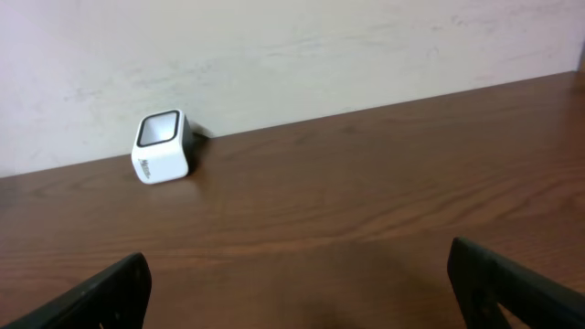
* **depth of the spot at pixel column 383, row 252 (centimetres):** 29
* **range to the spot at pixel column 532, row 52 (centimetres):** 52
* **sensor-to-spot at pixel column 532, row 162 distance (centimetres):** 36
